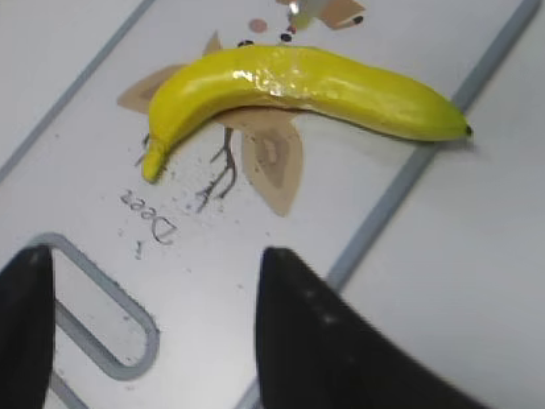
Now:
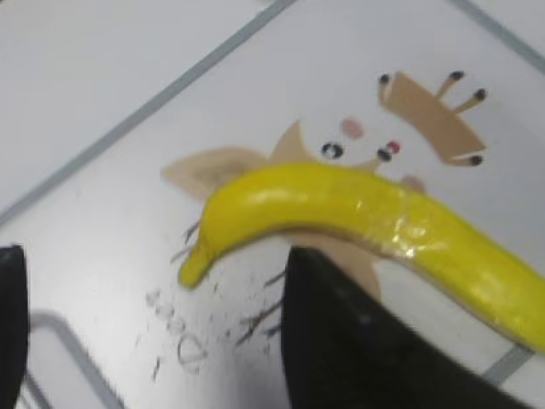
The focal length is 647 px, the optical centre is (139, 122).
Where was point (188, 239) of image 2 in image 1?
[145, 145]
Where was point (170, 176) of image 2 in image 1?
[124, 102]
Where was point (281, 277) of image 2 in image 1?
[222, 152]
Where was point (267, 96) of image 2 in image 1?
[186, 27]
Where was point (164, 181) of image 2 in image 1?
[120, 106]
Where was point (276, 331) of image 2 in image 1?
[226, 193]
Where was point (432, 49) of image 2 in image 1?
out of view
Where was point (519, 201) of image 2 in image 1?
[401, 37]
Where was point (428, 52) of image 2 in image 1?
out of view
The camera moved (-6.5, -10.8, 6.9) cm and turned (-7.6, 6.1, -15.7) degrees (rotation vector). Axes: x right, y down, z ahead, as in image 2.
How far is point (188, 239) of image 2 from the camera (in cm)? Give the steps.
Match in image 1: (145, 145)
Lens distortion: small
Without the rotation = (145, 145) rotated by (7.6, -6.1, 15.7) degrees = (82, 51)
Shift in y = 51 − 239 = -188 px
Pixels from centre = 51 − 122 = -71 px
Depth = (focal length × move down − pixels from centre × move ahead) ÷ shift = (647 × (-10.8) − (-71) × 6.9) ÷ (-188) = (-6987.6 − (-489.9)) ÷ (-188) = -6497.7 ÷ (-188) = 34.6 cm
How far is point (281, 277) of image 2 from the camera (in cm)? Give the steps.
Match in image 1: (222, 152)
Lens distortion: small
Without the rotation = (222, 152) rotated by (7.6, -6.1, 15.7) degrees = (154, 79)
Shift in y = 79 − 277 = -198 px
Pixels from centre = 79 − 122 = -43 px
Depth = (focal length × move down − pixels from centre × move ahead) ÷ shift = (647 × (-10.8) − (-43) × 6.9) ÷ (-198) = (-6987.6 − (-296.7)) ÷ (-198) = -6690.9 ÷ (-198) = 33.8 cm
